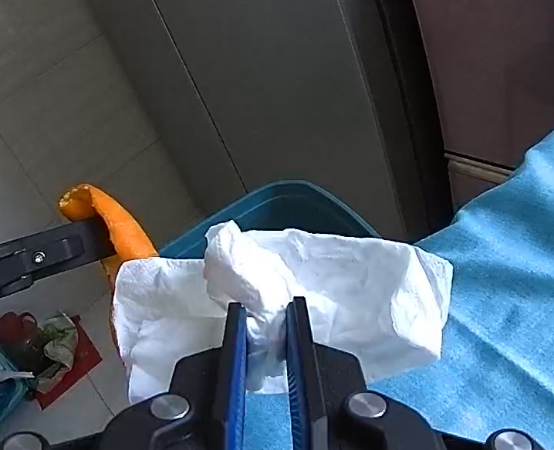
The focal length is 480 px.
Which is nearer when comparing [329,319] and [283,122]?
[329,319]

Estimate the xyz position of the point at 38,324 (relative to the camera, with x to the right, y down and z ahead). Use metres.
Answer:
(-0.779, 0.336, 1.401)

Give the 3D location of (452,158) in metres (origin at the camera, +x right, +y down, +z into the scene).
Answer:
(0.292, -0.108, 0.747)

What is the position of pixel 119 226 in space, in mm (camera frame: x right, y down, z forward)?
(-65, 1, 190)

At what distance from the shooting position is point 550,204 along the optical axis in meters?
0.222

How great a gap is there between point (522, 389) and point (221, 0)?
2.496 feet

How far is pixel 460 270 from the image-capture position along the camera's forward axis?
0.221 metres

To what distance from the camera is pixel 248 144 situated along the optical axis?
40.90 inches

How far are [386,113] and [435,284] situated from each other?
61.2cm

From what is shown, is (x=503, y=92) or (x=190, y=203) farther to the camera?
(x=190, y=203)

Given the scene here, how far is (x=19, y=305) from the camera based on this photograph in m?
1.346

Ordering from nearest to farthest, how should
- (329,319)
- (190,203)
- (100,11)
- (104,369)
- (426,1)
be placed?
(329,319)
(426,1)
(100,11)
(104,369)
(190,203)

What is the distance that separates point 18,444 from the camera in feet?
0.211

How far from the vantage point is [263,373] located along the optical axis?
123 mm

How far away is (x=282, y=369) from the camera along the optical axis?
0.123m

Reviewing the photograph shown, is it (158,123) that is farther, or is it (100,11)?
(158,123)

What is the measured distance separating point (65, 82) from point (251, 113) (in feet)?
2.130

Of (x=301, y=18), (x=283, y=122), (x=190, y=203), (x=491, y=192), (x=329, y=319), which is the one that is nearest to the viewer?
(x=329, y=319)

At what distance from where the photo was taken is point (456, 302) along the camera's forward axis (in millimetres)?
213

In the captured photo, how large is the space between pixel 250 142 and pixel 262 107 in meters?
0.141

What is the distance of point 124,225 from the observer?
0.628 feet

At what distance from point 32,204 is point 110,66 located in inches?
18.56

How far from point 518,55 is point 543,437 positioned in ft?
1.702
